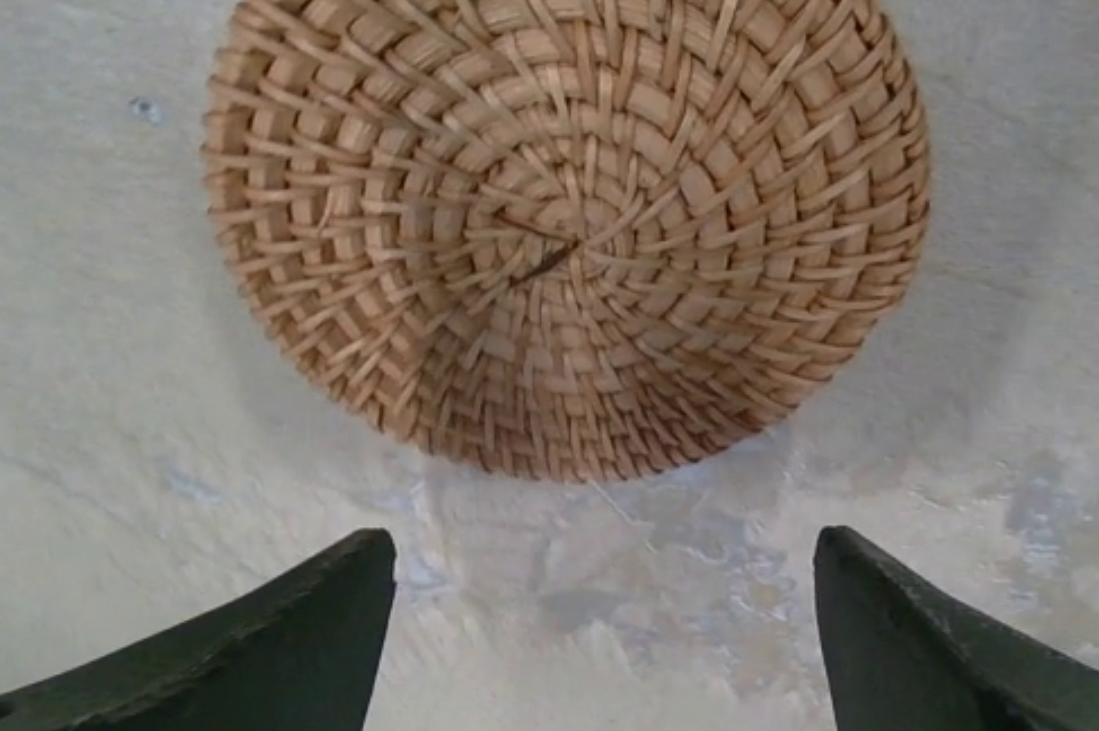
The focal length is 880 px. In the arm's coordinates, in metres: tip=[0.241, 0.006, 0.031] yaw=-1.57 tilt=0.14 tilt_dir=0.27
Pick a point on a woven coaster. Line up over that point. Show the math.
Woven coaster: pixel (567, 125)
Where the gripper would land: (610, 472)
Offset right in the picture: about -0.004 m
Offset up in the picture: about 0.069 m
Picture right, in the arm's axes = (cos(yaw), sin(yaw)) = (cos(-1.57), sin(-1.57)) = (0.001, -1.000)
Picture up, in the arm's axes = (-sin(yaw), cos(yaw)) = (1.000, 0.001)
Move = offset right * picture right + offset up * picture up = -0.004 * (0.001, -1.000) + 0.069 * (1.000, 0.001) = (0.069, 0.004) m
Goal = tip + move = (0.241, 0.006) + (0.069, 0.004) = (0.310, 0.010) m
Length of the move = sqrt(0.069^2 + 0.004^2) = 0.069 m
Lined up before moving (within 0.02 m)? 0.069 >= 0.02, so no
